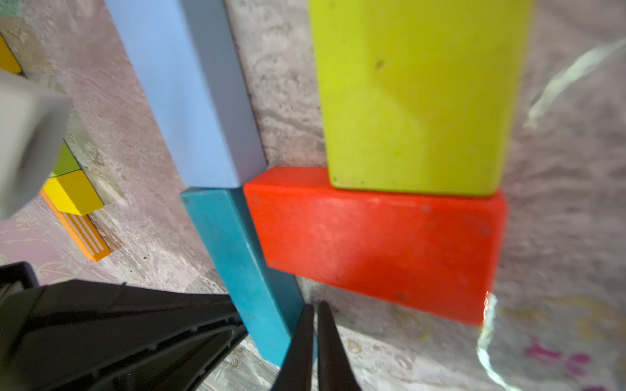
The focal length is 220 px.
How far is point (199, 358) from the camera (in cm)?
10.4
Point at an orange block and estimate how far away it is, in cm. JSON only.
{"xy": [81, 230], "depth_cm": 21.1}
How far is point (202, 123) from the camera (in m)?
0.061
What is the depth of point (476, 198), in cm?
3.8
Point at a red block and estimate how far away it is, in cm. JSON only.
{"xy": [409, 250], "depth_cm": 4.7}
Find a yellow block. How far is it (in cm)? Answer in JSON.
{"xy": [418, 63], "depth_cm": 3.3}
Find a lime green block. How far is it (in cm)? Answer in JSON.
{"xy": [66, 166], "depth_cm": 15.9}
